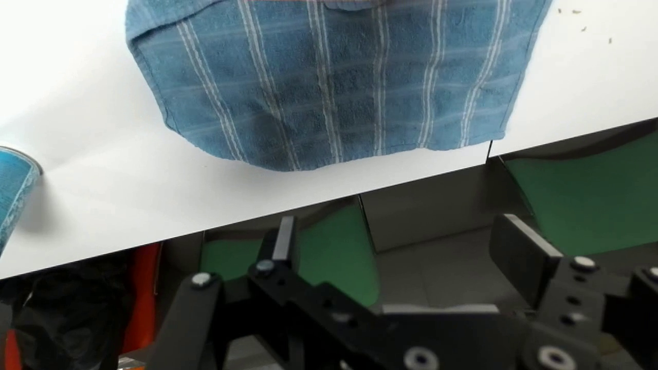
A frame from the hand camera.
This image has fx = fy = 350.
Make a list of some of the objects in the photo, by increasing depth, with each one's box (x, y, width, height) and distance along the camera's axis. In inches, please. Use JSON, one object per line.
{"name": "blue striped towel", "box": [126, 0, 424, 171], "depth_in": 14.1}
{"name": "black plastic bag", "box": [0, 253, 133, 117], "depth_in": 29.9}
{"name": "orange chair", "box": [5, 243, 156, 127], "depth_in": 32.6}
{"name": "green chair", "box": [200, 202, 179, 104], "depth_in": 34.6}

